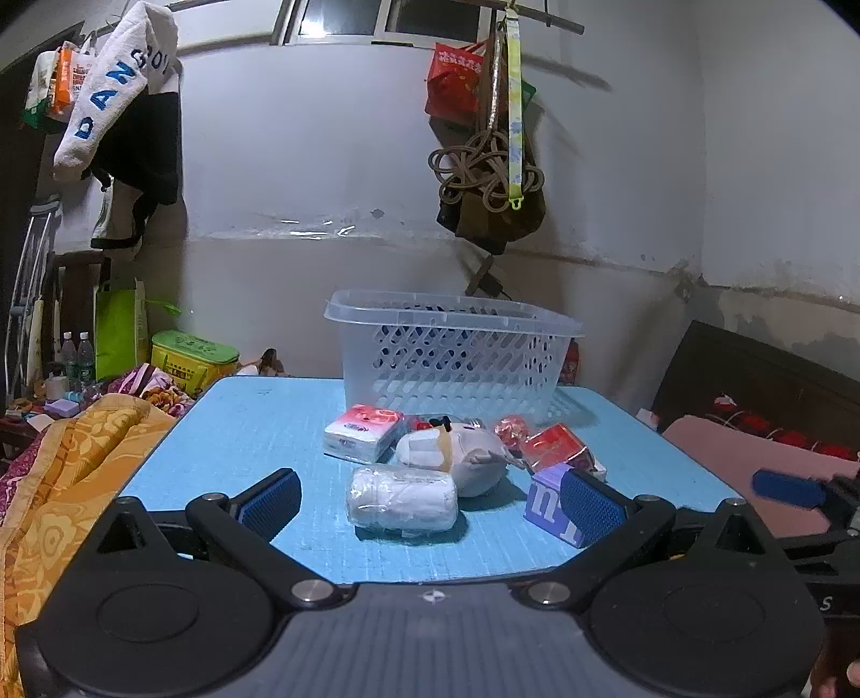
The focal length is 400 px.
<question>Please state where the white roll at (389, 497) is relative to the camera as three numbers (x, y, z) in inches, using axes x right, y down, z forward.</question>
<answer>(-1.0, 2.9, 9.6)</answer>
